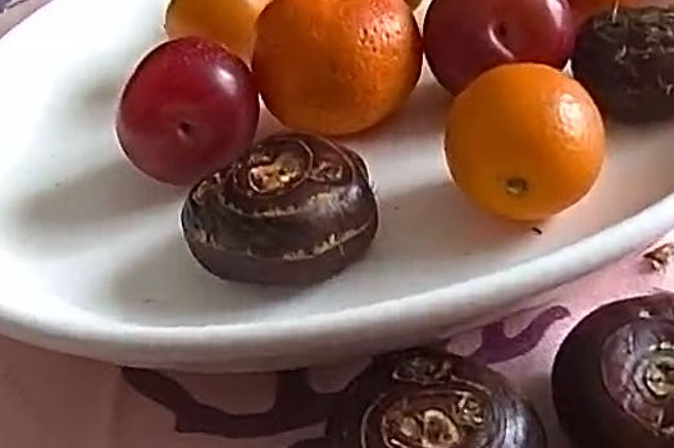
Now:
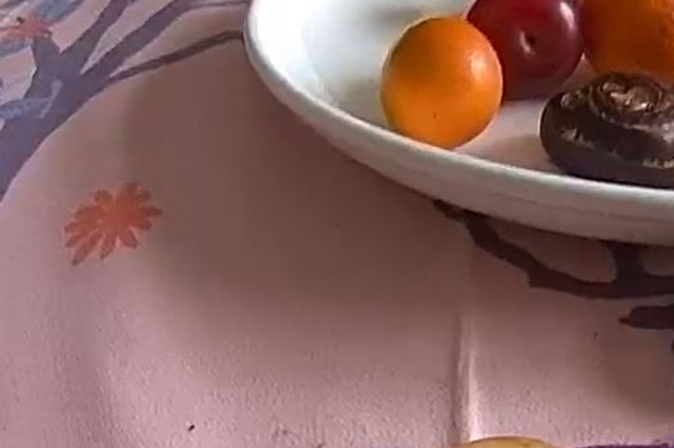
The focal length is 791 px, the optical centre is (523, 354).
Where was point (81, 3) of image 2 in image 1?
out of view
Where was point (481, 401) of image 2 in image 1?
out of view
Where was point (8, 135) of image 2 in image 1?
out of view
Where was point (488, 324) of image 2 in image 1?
out of view
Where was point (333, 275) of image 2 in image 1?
out of view
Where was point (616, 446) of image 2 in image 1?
out of view
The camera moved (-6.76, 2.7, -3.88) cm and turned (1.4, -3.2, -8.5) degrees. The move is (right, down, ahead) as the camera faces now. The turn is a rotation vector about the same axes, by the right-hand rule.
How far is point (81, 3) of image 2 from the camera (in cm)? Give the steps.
Same point in image 1: out of view, so can't triangulate
Depth by eye: about 32.5 cm
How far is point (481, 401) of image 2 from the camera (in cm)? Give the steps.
Same point in image 1: out of view, so can't triangulate
Depth by eye: about 17.3 cm
